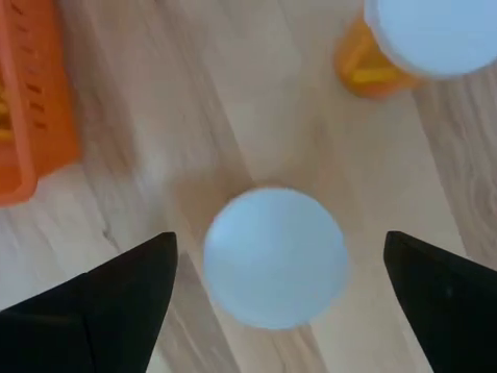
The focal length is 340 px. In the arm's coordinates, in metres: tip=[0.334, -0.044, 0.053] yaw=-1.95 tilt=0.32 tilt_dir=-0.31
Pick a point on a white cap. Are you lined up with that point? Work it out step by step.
White cap: pixel (275, 256)
Spot straight below the gripper: (284, 247)
Offset right in the image ~ -0.004 m
Offset up in the image ~ -0.001 m
Image right, in the arm's axes = (cos(yaw), sin(yaw)) = (cos(-1.95), sin(-1.95)) = (-0.370, -0.929)
Image up, in the arm's axes = (-sin(yaw), cos(yaw)) = (0.929, -0.370)
Move = offset right * image right + offset up * image up = -0.004 * (-0.370, -0.929) + (-0.001) * (0.929, -0.370) = (0.001, 0.004) m
Target = tip + move = (0.334, -0.044) + (0.001, 0.004) = (0.335, -0.040) m
Distance to move = sqrt(0.001**2 + 0.004**2) = 0.004 m
Lined up (within 0.02 m)? 0.004 < 0.02, so yes
